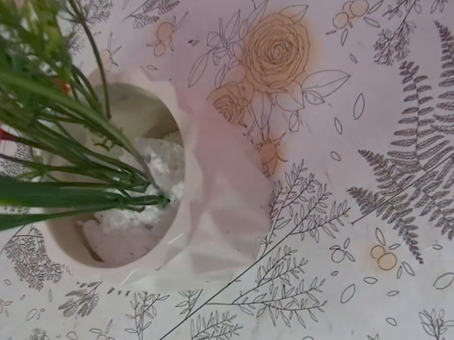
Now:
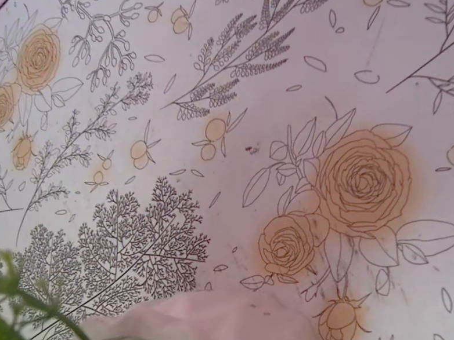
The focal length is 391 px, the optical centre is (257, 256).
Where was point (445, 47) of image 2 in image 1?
out of view
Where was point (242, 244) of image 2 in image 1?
hidden
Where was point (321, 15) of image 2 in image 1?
out of view
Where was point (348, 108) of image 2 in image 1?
out of view
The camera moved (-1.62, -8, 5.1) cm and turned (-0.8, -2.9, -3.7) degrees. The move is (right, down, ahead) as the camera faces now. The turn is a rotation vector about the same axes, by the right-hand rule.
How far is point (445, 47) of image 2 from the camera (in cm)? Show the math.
Match in image 1: out of view, so can't triangulate
Estimated depth ≈ 15.7 cm
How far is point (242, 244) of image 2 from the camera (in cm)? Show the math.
Match in image 1: hidden, so can't triangulate
Estimated depth ≈ 18.7 cm
